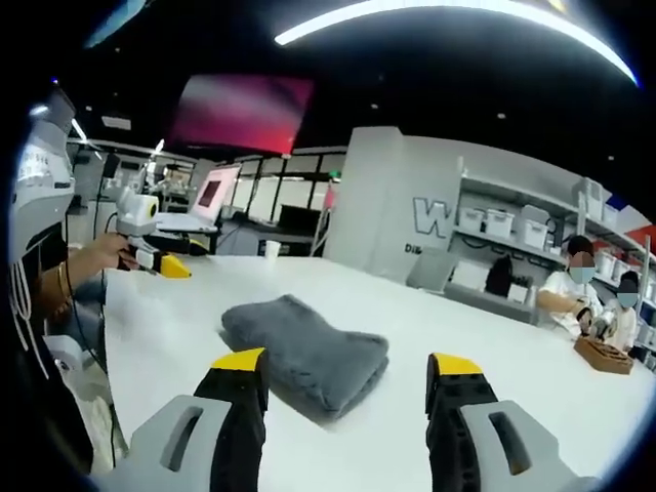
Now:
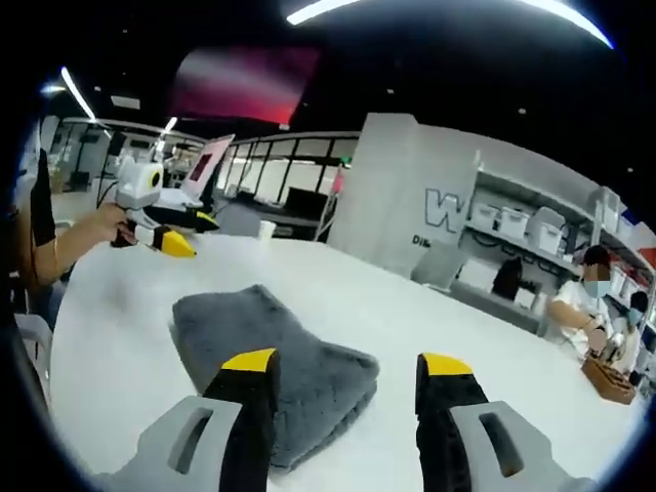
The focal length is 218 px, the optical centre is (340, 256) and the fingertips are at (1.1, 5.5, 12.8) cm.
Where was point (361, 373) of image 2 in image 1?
[375, 348]
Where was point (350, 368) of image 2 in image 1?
[366, 345]
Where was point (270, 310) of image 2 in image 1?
[300, 312]
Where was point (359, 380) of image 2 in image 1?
[374, 354]
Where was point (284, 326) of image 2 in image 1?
[312, 323]
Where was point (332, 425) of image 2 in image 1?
[360, 387]
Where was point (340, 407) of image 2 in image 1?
[363, 375]
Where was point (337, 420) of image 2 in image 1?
[363, 383]
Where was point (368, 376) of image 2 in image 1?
[381, 350]
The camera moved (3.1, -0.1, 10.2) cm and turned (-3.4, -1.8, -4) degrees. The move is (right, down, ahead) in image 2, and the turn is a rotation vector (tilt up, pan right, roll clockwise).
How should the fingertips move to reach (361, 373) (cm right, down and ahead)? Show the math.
Match in image 1: (375, 348)
Lens distortion: too large to triangulate
Depth ≈ 21.3 cm
Right of the camera ≈ 2.2 cm
Down from the camera ≈ 12.8 cm
From the fingertips = (right, down, depth) - fingertips = (2.2, 12.8, 21.3) - (1.1, 5.5, 12.8) = (1.1, 7.3, 8.5) cm
If I closed now, would that point be between the fingertips? no
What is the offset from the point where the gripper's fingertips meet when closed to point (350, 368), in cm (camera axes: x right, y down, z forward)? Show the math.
Match in image 1: (366, 345)
Lens distortion: small
With the camera's turn undone = (366, 345) rotated by (3.4, 1.8, 4) degrees = (367, 332)
Parallax in y = 332 - 368 = -36 px
Pixels from centre = 332 - 256 = 76 px
Depth = (focal length × move down - pixels from centre × move ahead) / parallax = (218 × (-0.1) - 76 × 10.2) / (-36) = (-21.8 - 775.2) / (-36) = -797 / (-36) = 22.1 cm
Right of the camera ≈ 1.0 cm
Down from the camera ≈ 12.5 cm
From the fingertips = (right, down, depth) - fingertips = (1.0, 12.5, 22.1) - (1.1, 5.5, 12.8) = (-0.1, 7.0, 9.3) cm
If I closed now, would that point be between the fingertips? no
